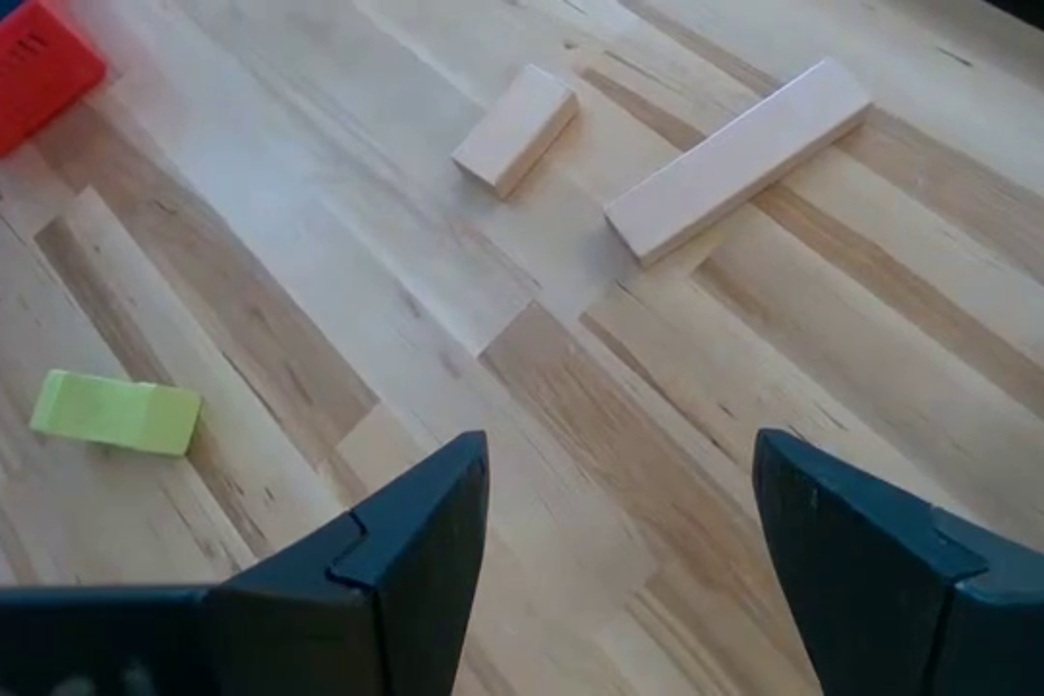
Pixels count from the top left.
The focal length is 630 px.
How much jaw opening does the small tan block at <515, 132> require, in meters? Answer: 0.033 m.
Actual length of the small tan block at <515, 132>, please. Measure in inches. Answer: 2.4 in.
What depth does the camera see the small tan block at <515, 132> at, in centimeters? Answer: 29.3 cm.
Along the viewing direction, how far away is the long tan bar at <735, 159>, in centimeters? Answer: 27.0 cm.
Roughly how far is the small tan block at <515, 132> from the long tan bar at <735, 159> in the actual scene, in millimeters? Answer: 102 mm.
